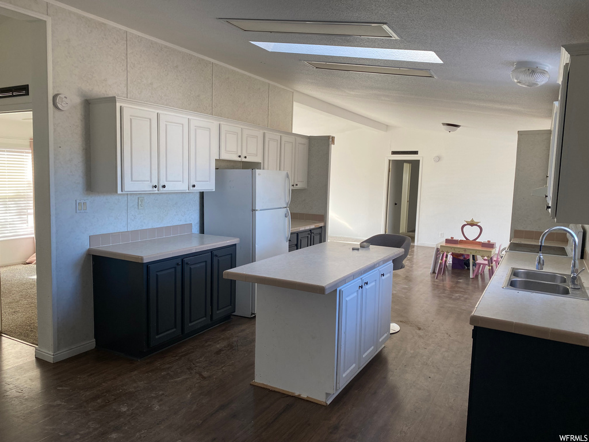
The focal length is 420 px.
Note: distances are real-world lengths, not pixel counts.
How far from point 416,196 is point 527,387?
34.0ft

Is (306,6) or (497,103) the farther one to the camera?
(497,103)

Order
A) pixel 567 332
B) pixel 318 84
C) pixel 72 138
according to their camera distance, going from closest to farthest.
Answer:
pixel 567 332
pixel 72 138
pixel 318 84

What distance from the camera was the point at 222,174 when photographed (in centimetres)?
448

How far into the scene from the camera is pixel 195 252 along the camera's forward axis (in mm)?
3764

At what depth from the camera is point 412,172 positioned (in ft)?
40.8

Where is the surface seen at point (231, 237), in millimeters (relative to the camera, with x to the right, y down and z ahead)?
(-659, 172, 4434)

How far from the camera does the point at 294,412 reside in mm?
2680

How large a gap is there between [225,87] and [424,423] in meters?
3.94

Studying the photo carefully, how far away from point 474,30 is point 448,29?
0.44 ft

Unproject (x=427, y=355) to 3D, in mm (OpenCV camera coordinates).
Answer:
(1144, 1159, 3639)

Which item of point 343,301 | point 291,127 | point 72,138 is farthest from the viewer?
point 291,127

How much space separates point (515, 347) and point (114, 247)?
9.97 ft

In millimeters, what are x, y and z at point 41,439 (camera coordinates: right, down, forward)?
(-1405, 1210, 2348)

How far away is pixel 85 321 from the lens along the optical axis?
3.55 metres

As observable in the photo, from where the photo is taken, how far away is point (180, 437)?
94.3 inches

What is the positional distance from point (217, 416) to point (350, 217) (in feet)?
26.9

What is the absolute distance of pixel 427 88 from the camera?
4129 mm

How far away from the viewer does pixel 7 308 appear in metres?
4.54

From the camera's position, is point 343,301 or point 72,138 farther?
point 72,138

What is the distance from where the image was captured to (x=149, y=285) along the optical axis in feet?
10.9

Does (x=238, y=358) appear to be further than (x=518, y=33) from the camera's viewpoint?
Yes

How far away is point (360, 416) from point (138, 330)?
1820 mm
